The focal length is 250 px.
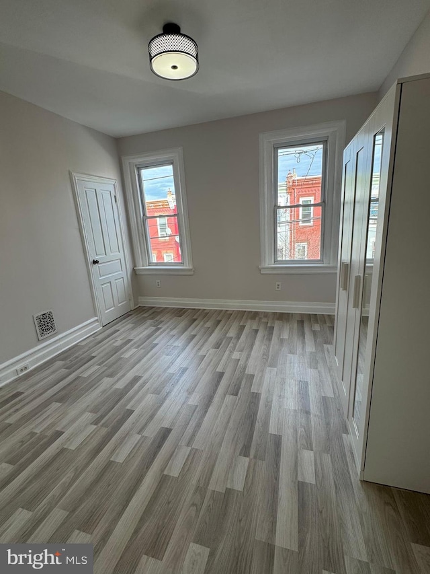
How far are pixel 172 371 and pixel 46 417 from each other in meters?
1.08

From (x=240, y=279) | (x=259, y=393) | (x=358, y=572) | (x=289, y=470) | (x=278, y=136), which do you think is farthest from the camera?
(x=240, y=279)

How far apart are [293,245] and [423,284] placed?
2.76 meters

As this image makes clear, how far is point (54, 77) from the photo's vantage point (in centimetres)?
231

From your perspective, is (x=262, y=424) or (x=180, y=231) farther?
(x=180, y=231)

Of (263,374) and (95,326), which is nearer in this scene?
(263,374)

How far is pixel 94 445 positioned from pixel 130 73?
10.1 feet

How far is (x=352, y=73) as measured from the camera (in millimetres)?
2582

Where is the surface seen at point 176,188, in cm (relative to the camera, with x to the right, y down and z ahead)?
(-61, -155, 403)

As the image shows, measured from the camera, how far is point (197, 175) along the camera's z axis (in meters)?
3.85

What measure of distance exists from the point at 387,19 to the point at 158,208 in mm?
3336

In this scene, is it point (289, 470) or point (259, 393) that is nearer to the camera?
point (289, 470)

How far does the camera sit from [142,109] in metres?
3.06

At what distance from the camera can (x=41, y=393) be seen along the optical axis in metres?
2.37

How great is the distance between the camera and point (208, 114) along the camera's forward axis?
3.37 meters

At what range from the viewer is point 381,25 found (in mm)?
1906

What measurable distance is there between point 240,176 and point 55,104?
234 cm

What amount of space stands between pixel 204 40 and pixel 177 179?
2.08m

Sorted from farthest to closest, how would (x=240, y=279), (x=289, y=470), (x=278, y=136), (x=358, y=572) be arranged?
1. (x=240, y=279)
2. (x=278, y=136)
3. (x=289, y=470)
4. (x=358, y=572)

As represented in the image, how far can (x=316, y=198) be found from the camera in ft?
11.6

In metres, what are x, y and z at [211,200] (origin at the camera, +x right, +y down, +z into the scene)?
(-0.06, -1.31, 3.87)

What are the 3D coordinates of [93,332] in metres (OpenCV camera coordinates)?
(-1.73, 0.64, 3.62)

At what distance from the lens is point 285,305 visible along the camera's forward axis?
3.92 meters
